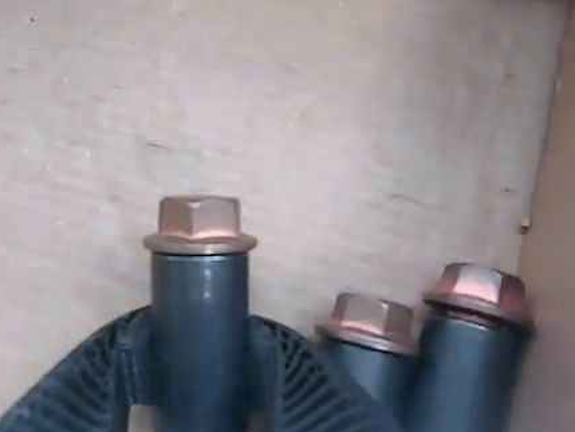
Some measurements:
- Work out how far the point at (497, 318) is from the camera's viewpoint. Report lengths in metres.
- 0.126 metres
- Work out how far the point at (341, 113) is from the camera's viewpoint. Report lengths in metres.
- 0.155 metres
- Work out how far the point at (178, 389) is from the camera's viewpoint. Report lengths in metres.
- 0.112 metres
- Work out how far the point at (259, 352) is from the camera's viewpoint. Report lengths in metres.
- 0.114 metres
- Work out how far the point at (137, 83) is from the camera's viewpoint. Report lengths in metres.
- 0.157 metres
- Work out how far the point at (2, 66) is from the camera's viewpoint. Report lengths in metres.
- 0.158 metres
